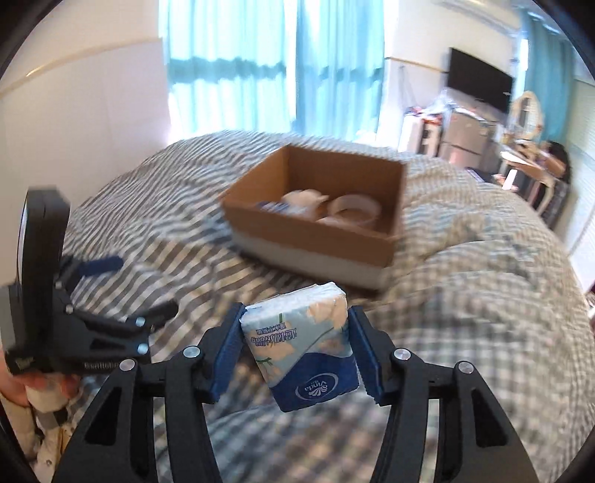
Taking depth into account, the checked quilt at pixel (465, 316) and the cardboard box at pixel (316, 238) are 7.1 inches apart.
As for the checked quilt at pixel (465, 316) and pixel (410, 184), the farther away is pixel (410, 184).
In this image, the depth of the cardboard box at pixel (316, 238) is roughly 9.7 inches.
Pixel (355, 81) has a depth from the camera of 70.1 inches.
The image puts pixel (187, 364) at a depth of 2.6 inches.
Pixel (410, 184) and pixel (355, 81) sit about 80.5 inches from each other.
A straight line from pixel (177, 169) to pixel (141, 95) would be 20.7 inches long.
